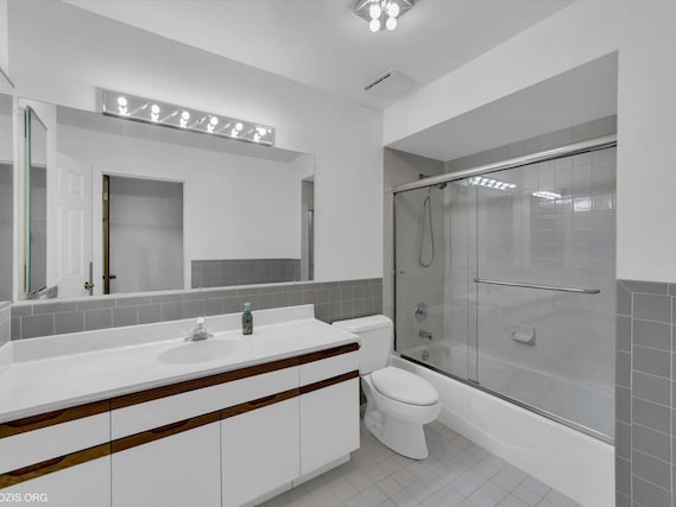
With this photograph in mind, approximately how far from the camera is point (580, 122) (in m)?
2.10

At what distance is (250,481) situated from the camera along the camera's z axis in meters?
1.41

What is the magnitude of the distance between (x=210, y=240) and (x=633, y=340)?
2193 millimetres

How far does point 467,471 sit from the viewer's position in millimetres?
1772

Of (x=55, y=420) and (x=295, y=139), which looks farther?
(x=295, y=139)

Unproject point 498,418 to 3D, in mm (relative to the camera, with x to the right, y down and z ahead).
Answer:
(1023, 1053, 1915)

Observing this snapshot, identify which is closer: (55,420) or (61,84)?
(55,420)

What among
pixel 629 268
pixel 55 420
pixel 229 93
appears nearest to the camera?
pixel 55 420

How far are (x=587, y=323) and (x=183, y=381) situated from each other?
8.78 feet

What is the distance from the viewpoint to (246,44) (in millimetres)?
1770

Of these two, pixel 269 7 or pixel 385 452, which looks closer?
pixel 269 7

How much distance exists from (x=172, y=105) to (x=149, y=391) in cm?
150

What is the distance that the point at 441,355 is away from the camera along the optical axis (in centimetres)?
271

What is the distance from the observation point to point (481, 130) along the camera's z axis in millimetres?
2228

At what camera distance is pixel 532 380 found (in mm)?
2392

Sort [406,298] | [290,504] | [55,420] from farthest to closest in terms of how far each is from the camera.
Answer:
[406,298], [290,504], [55,420]

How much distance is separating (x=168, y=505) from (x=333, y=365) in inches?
35.3

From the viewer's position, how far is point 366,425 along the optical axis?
2.19 metres

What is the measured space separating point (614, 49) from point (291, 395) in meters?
2.20

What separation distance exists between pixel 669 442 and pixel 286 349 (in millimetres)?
1659

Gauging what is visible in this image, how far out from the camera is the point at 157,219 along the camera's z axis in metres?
1.73

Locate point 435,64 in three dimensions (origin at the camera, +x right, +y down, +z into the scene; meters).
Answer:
(0.63, -1.22, 1.94)

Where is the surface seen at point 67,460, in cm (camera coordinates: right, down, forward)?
(-94, 72, 105)
